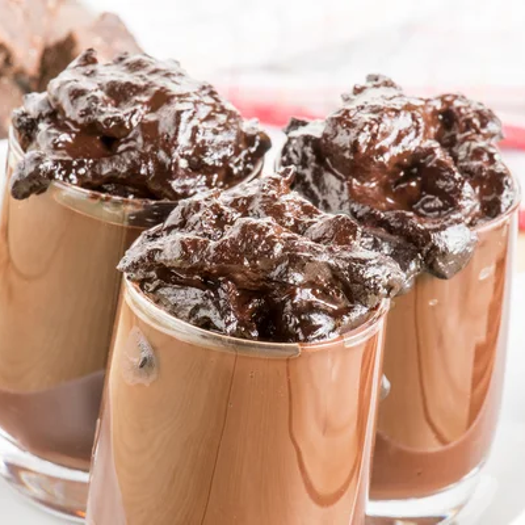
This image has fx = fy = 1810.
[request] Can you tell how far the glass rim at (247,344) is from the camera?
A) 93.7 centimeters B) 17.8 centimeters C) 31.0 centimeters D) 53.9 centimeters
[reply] C
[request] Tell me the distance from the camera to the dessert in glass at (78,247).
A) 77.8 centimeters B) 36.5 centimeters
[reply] B
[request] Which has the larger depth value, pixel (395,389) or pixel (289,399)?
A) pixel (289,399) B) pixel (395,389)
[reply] B
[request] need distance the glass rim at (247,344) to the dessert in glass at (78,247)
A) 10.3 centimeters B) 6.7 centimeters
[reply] B
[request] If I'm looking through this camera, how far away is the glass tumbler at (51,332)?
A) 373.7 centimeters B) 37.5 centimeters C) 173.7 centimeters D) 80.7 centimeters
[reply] B
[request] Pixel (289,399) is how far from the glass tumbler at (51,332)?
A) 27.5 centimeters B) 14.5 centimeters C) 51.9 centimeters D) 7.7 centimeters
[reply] D
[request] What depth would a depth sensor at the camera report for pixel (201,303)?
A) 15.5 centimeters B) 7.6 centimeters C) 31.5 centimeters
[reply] C
